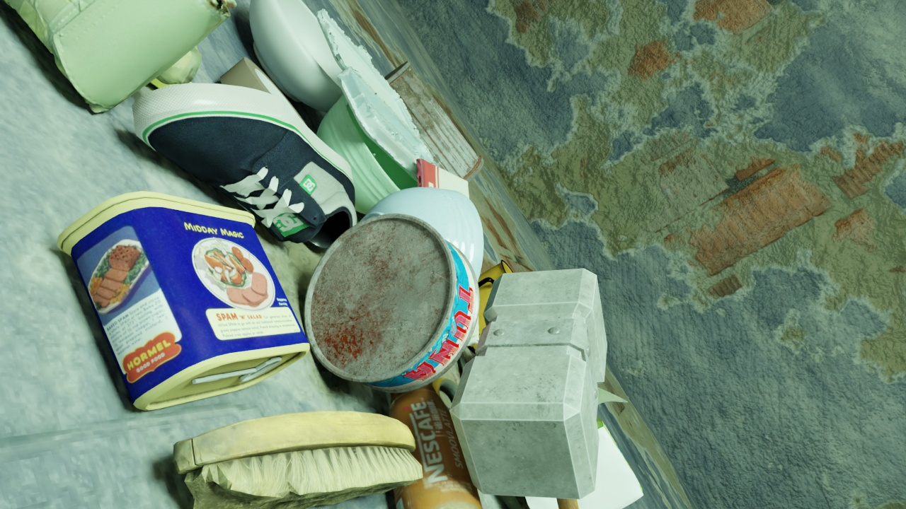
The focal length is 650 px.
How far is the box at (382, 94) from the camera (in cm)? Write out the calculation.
Edges: (320, 9), (431, 161)
Actual size ≈ 22.0 cm
Apparent size = √((431 − 320)² + (161 − 9)²) = 188 px
Distance = focal length × actual size ÷ apparent size = 650 × 22.0 ÷ 188 = 76.1 cm
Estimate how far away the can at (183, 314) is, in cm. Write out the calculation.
Edges: (132, 192), (226, 393)
Actual size ≈ 12.0 cm
Apparent size = √((226 − 132)² + (393 − 192)²) = 222 px
Distance = focal length × actual size ÷ apparent size = 650 × 12.0 ÷ 222 = 35.1 cm
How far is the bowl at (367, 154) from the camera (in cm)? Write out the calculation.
Edges: (340, 97), (391, 193)
Actual size ≈ 12.4 cm
Apparent size = √((391 − 340)² + (193 − 97)²) = 109 px
Distance = focal length × actual size ÷ apparent size = 650 × 12.4 ÷ 109 = 73.9 cm
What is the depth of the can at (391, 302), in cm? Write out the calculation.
Edges: (393, 213), (393, 393)
Actual size ≈ 13.7 cm
Apparent size = 393 − 213 = 180 px
Distance = focal length × actual size ÷ apparent size = 650 × 13.7 ÷ 180 = 49.5 cm
